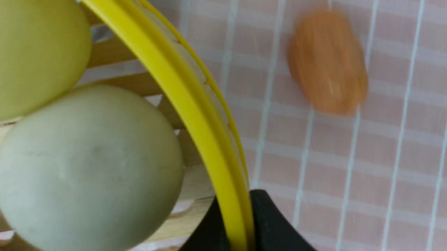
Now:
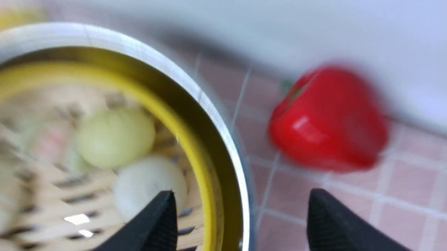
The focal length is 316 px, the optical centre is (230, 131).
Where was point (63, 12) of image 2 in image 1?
out of view
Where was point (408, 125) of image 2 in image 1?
out of view
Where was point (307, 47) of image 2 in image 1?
out of view
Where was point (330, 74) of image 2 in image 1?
out of view
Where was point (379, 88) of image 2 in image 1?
out of view
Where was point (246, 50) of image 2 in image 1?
out of view
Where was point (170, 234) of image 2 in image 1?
on the gripper
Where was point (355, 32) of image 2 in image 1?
out of view
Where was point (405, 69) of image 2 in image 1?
out of view
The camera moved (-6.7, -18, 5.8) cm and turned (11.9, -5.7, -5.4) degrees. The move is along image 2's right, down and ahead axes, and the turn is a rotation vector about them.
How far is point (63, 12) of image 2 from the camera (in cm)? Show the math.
Match in image 1: out of view, so can't triangulate
Estimated depth ≈ 33.1 cm
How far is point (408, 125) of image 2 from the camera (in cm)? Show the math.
Match in image 1: out of view, so can't triangulate
Estimated depth ≈ 30.0 cm
